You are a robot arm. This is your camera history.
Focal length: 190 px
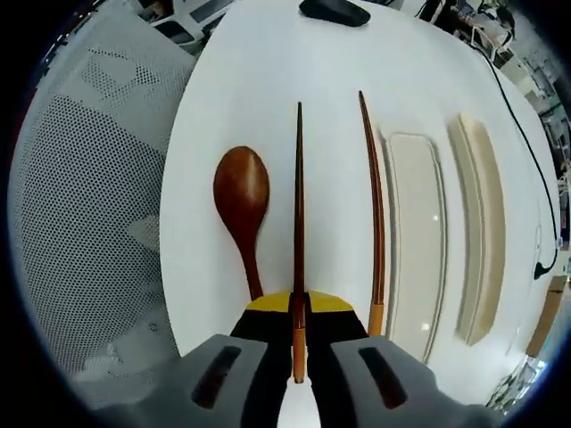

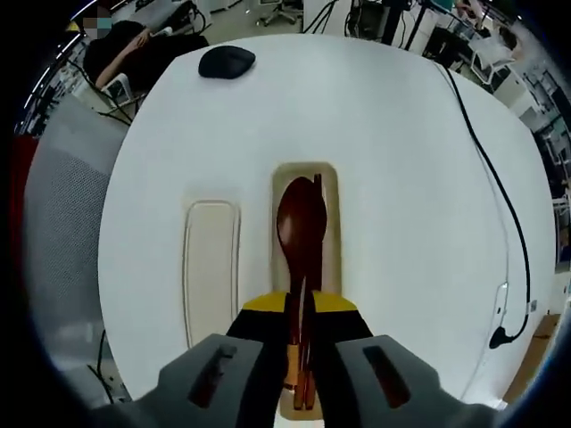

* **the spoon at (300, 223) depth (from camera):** 128mm
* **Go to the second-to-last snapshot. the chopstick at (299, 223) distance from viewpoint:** 125mm
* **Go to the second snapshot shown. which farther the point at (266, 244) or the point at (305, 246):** the point at (266, 244)
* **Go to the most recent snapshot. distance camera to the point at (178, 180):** 172mm
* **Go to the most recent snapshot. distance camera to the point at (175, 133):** 190mm
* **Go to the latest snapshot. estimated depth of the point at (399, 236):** 150mm
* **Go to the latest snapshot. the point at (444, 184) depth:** 160mm
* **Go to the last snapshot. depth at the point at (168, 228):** 159mm
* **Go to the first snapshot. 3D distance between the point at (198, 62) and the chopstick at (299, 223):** 219mm
